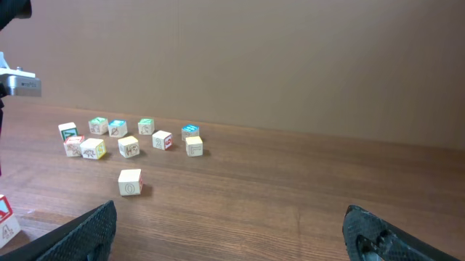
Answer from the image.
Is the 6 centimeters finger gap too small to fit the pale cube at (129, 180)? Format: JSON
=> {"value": false}
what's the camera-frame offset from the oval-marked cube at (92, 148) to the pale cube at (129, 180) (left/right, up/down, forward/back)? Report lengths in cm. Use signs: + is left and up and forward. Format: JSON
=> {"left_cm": -10.8, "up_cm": -4.3, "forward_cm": -8.7}
